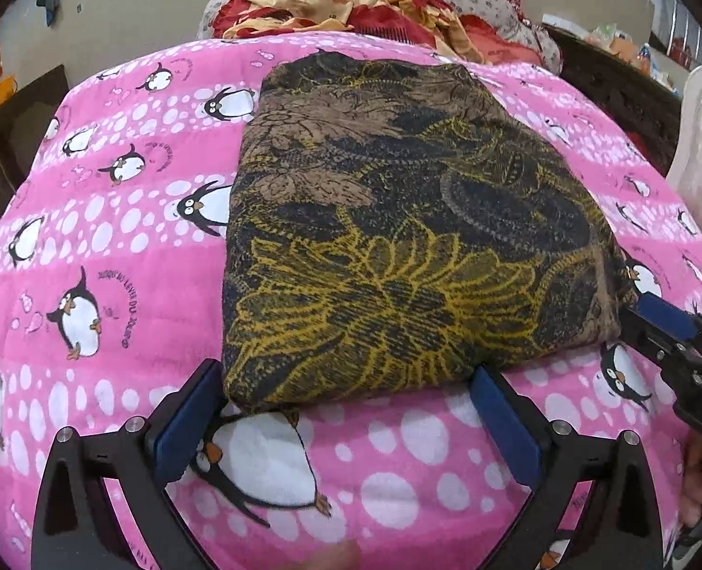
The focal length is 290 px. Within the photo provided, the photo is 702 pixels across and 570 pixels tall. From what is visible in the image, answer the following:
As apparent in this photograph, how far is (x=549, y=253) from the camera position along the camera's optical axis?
10.4 cm

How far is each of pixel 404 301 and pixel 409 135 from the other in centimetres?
10.9

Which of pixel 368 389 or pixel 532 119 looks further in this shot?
pixel 532 119

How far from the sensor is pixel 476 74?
0.26 m

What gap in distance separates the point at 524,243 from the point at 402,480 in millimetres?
103

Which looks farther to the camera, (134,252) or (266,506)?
(134,252)

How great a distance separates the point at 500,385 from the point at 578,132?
1.302ft

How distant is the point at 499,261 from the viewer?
101 millimetres

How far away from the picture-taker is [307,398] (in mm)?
81

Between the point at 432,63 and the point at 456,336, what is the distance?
0.33 m

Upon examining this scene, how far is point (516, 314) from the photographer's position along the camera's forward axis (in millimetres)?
92

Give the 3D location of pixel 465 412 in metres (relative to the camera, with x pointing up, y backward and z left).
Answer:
(-0.047, -0.095, -0.043)

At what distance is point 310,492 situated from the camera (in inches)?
3.10

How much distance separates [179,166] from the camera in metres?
0.17

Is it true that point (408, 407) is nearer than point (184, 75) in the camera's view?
Yes

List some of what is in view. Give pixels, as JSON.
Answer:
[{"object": "pink penguin blanket", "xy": [91, 260]}]

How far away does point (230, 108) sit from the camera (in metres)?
0.21

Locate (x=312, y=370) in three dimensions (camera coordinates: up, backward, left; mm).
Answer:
(-24, -79, 11)
